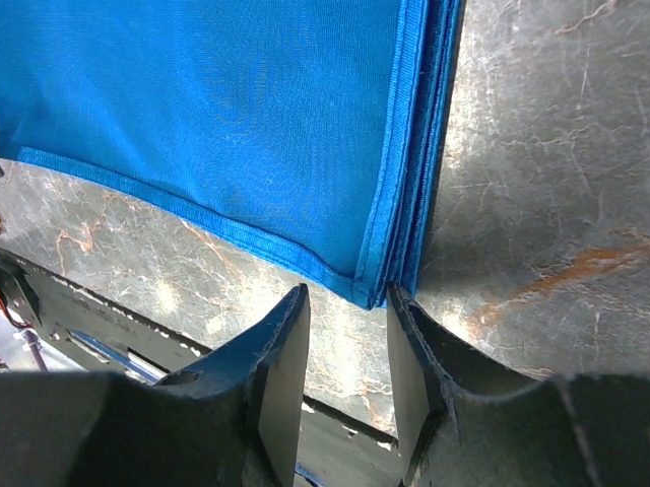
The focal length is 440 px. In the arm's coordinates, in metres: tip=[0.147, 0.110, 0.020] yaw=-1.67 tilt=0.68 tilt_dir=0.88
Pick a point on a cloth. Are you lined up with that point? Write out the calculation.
Cloth: pixel (248, 111)
Where the gripper would land if it went straight down: (360, 283)
Offset right in the picture ≈ -0.052 m
Offset up in the picture ≈ 0.051 m
Picture right, in the arm's axes = (cos(yaw), sin(yaw)) = (cos(-1.67), sin(-1.67)) = (-0.099, -0.995)
Picture up, in the arm's axes = (-sin(yaw), cos(yaw)) = (0.995, -0.099)
Move = offset right · picture right + offset up · picture up = -0.052 · (-0.099, -0.995) + 0.051 · (0.995, -0.099) = (0.056, 0.047) m
Goal = tip + move = (0.147, 0.110) + (0.056, 0.047) = (0.203, 0.157) m
Length of the move = √(0.056² + 0.047²) = 0.073 m
Lined up (within 0.02 m)? 0.073 ≥ 0.02, so no
